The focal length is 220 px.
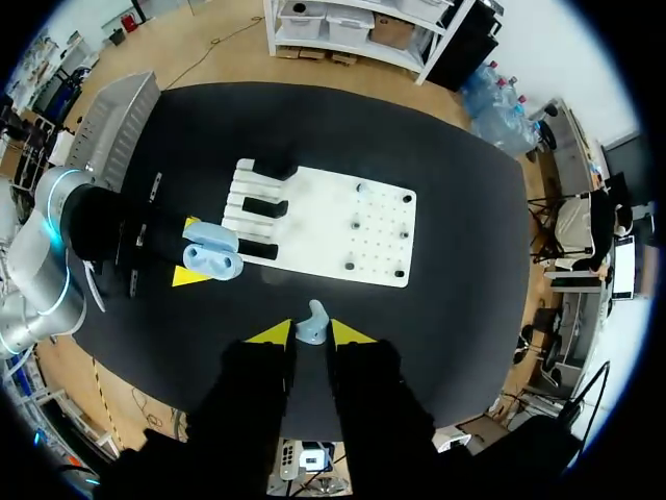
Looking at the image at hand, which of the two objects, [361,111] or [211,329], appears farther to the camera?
[361,111]

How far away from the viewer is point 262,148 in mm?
331

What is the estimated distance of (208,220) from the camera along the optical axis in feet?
1.030

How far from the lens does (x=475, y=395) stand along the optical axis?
12.41 inches

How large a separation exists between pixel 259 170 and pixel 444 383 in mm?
505

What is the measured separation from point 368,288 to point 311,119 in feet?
0.980

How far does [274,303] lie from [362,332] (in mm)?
142

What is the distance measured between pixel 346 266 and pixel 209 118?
36.5 cm

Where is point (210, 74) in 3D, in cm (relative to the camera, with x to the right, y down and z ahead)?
(-82.5, -127.8, 114.5)

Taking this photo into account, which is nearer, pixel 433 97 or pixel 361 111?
pixel 361 111

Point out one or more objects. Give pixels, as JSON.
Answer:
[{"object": "pale blue earbud", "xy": [312, 330]}]

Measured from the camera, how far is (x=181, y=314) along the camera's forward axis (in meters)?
0.295

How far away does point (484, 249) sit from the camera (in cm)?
34.5

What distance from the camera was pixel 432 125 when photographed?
0.362 m

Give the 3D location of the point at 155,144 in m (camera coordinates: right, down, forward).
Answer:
(-0.329, -0.198, 0.317)

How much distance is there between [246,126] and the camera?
33.3cm

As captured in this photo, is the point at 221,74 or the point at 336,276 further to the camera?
the point at 221,74

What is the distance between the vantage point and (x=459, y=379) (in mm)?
317
